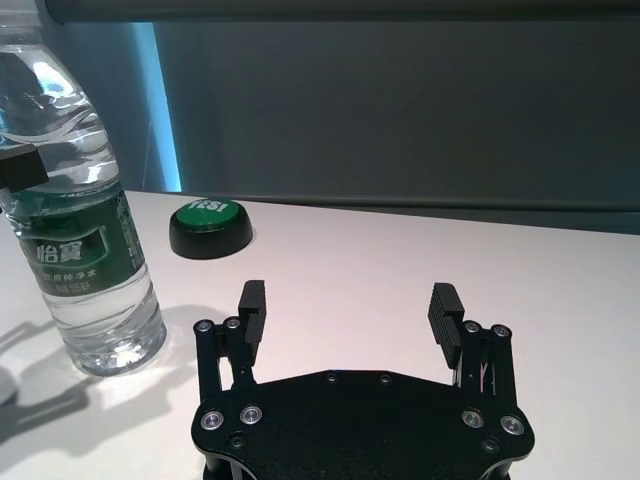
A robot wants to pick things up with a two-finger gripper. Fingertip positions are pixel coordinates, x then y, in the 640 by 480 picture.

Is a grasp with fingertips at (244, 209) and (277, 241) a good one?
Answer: No

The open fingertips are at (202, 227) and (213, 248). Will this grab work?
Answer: No

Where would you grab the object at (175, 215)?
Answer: [[169, 248], [255, 227]]

